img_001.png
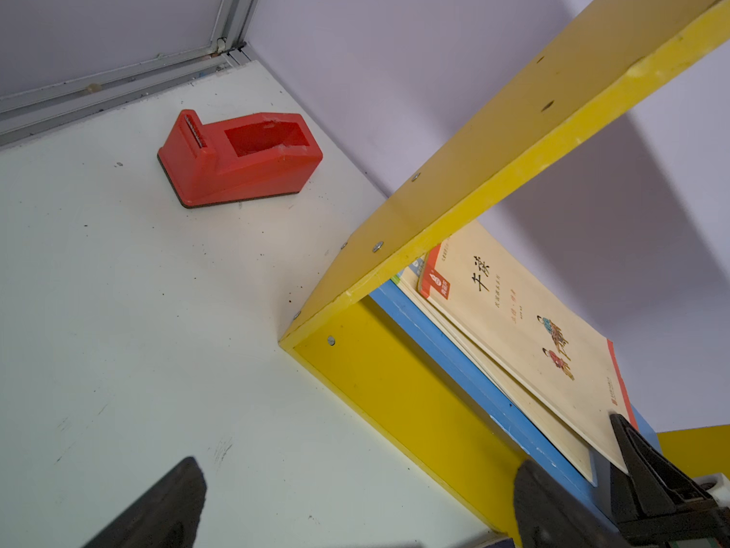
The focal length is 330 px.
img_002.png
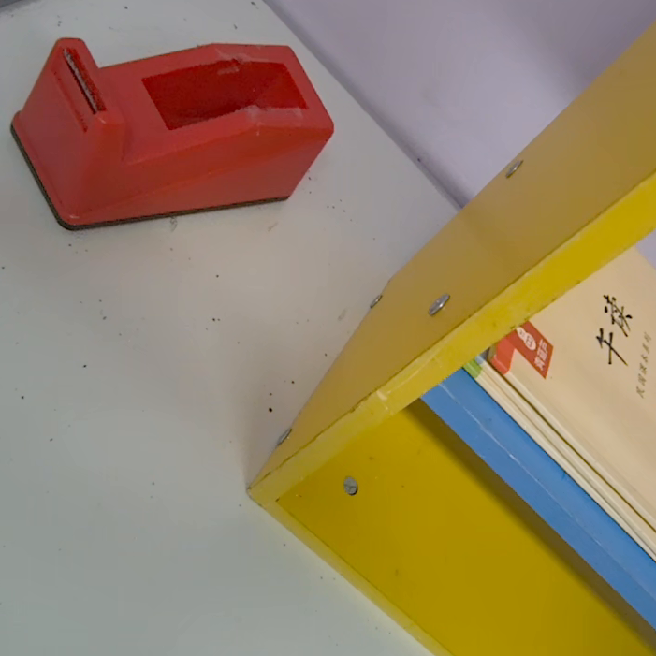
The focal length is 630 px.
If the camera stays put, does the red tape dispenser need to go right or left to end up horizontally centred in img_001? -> right
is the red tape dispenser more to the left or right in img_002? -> left
